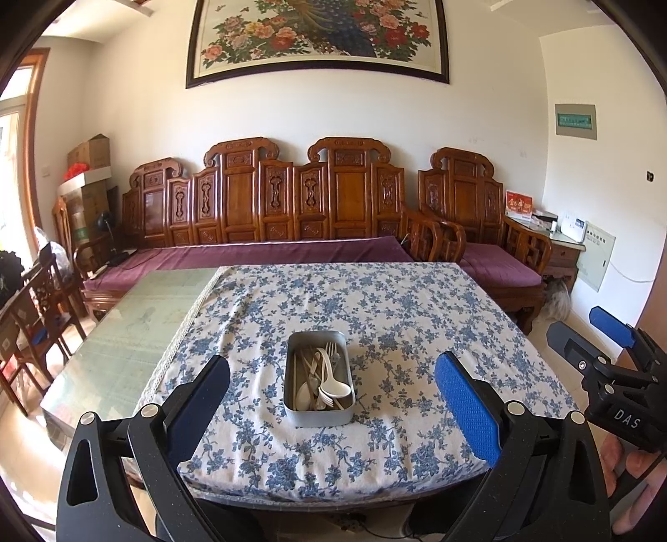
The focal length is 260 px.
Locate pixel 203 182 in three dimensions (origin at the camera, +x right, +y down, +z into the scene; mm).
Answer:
(-879, -686, 1479)

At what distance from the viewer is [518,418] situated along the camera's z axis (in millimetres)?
61

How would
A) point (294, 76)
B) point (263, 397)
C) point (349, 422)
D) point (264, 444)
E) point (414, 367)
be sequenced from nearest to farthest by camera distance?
point (264, 444)
point (349, 422)
point (263, 397)
point (414, 367)
point (294, 76)

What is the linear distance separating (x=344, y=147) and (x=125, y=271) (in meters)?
1.577

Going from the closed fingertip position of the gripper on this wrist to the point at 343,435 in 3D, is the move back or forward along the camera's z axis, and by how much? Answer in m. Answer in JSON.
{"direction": "forward", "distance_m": 0.257}

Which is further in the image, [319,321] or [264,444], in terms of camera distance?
[319,321]

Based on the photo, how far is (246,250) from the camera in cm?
143.7

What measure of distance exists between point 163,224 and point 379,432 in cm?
187.1

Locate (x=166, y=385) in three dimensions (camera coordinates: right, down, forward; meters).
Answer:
(-0.370, 0.225, 0.448)

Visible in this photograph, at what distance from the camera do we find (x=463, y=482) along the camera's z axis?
12.64 inches

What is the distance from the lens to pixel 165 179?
1.442 meters

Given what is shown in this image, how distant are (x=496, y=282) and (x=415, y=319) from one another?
28.97 inches

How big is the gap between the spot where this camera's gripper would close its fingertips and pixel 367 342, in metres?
0.493

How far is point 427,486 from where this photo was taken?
1.051 feet

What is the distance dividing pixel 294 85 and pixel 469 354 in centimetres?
172.6

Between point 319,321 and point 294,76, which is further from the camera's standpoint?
point 294,76

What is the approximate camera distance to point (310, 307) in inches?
29.05

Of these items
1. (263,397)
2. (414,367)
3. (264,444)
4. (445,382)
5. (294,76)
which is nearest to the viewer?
(445,382)

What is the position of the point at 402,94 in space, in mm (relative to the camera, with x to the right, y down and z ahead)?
(462, -1257, 1311)

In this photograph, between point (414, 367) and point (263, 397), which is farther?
point (414, 367)

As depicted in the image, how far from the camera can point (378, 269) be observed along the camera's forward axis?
96.3 cm

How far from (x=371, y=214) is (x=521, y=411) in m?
1.594

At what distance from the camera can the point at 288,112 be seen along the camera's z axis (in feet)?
4.472

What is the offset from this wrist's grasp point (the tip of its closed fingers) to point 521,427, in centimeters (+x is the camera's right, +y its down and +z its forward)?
(6.1, 1.2, -7.4)

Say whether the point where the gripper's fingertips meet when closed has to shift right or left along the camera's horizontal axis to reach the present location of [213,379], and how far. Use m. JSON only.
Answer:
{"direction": "left", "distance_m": 0.052}

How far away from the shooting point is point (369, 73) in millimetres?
1246

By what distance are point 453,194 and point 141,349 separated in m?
1.853
